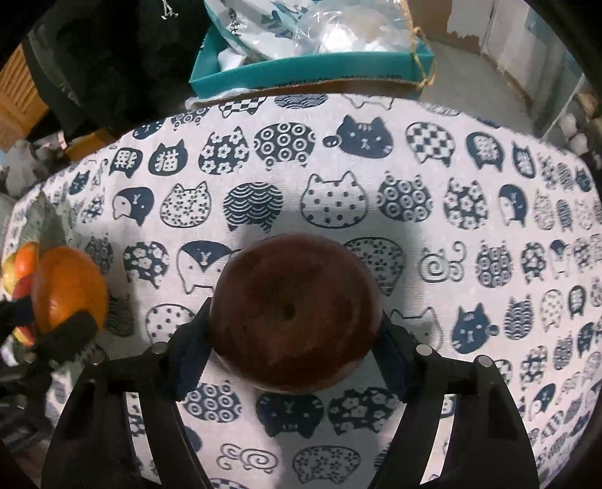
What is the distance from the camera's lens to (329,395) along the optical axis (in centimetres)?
11.5

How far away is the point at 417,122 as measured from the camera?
135 millimetres

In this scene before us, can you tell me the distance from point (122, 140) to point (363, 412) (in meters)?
0.301

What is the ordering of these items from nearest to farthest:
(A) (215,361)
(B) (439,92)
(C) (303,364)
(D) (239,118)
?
(C) (303,364) < (A) (215,361) < (D) (239,118) < (B) (439,92)

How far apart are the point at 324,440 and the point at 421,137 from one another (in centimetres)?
21.3

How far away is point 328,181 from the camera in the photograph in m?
0.143

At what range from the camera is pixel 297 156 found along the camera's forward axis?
147 mm

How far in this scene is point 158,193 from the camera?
0.158 meters

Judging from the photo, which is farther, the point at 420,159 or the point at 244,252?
the point at 420,159

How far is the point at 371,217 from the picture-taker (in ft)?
0.445

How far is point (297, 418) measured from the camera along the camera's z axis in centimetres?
11.2

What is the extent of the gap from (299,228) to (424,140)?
110mm

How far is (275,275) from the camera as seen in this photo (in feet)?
0.257

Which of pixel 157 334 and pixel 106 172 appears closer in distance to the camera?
pixel 157 334

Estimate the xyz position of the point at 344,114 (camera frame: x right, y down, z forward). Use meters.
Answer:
(0.038, -0.090, 0.142)

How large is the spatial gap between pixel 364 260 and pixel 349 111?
104 mm

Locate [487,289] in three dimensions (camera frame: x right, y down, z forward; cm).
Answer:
(13.5, 3.2, 11.6)

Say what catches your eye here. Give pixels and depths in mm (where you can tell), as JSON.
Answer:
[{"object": "orange", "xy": [69, 289]}, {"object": "dark red apple", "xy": [295, 313], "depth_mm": 72}, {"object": "cloth", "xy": [338, 158], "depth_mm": 142}]
